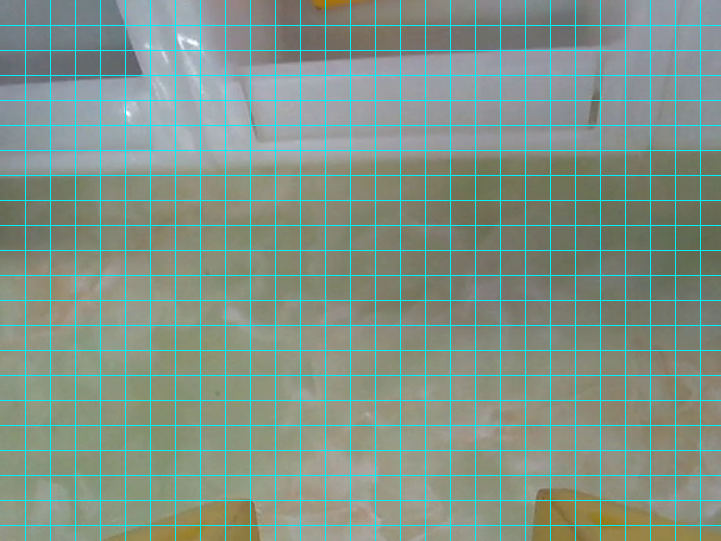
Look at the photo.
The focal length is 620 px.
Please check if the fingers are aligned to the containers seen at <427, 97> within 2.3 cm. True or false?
False.
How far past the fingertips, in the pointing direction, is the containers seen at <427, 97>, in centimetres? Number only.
9.6
